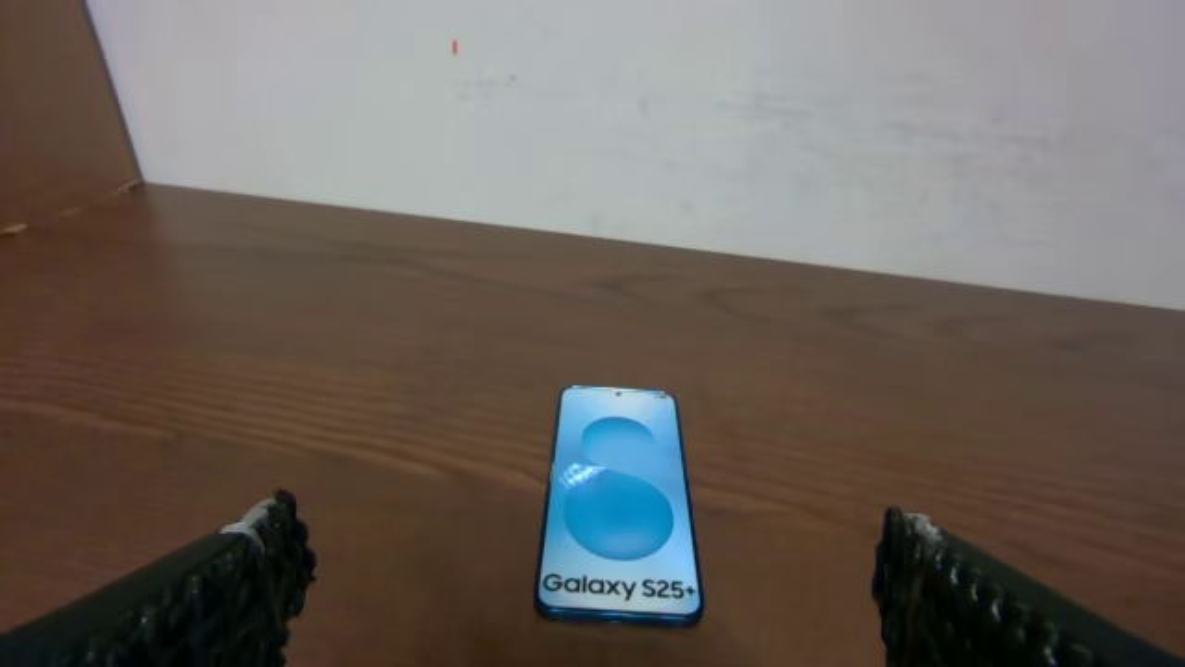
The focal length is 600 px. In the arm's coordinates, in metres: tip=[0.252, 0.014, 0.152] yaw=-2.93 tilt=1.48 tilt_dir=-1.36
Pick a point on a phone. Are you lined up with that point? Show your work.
Phone: at (619, 562)
Where the gripper would land if lowered vertically: below the image
Error right in the image: about 0.024 m
Error up in the image: about 0.121 m
Image right, in the arm's axes = (cos(yaw), sin(yaw)) = (cos(-2.93), sin(-2.93)) = (-0.978, -0.210)
Image up, in the arm's axes = (-sin(yaw), cos(yaw)) = (0.210, -0.978)
Move = error right * image right + error up * image up = 0.024 * (-0.978, -0.210) + 0.121 * (0.210, -0.978) = (0.002, -0.123) m
New position = tip + move = (0.252, 0.014) + (0.002, -0.123) = (0.254, -0.109) m
Distance to move = sqrt(0.002^2 + (-0.123)^2) = 0.123 m
Lined up (within 0.02 m)? 0.123 >= 0.02, so no
